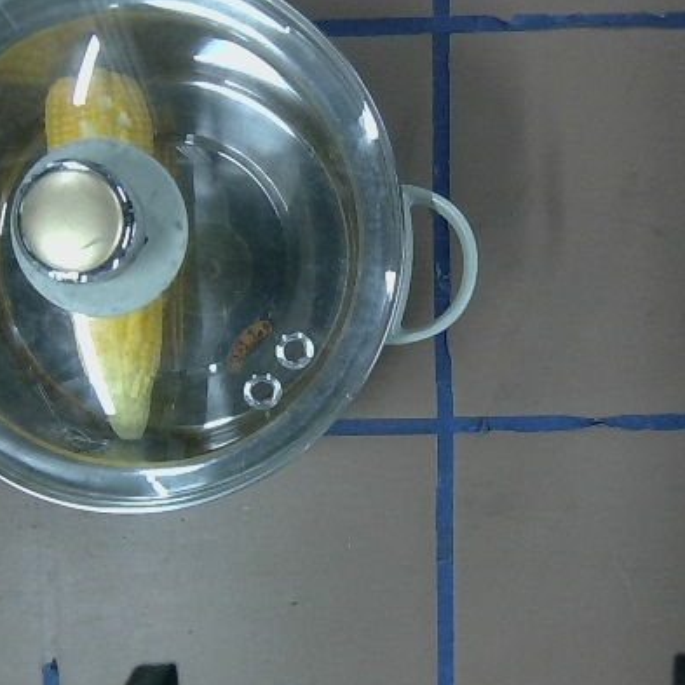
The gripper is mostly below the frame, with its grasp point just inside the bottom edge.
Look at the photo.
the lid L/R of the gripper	Left.
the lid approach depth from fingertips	14.9 cm.
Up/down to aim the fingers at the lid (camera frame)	Up.
